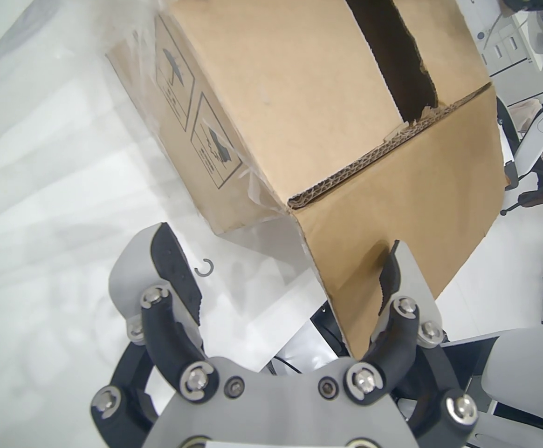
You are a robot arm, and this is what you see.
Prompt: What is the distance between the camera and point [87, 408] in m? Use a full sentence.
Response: From where the picture was taken, point [87, 408] is about 0.179m away.

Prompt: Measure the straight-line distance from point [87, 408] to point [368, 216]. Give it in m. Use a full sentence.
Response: The distance from point [87, 408] to point [368, 216] is 0.276m.

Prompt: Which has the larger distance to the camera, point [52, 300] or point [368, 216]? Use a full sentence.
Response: Checking point [52, 300] against point [368, 216], the farther from the camera turns out to be point [52, 300].

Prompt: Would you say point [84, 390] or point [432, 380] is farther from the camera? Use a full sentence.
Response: In terms of distance to the camera, between point [84, 390] and point [432, 380] the larger belongs to point [84, 390].

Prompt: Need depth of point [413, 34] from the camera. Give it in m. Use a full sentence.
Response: The image puts point [413, 34] at a depth of 0.167m.

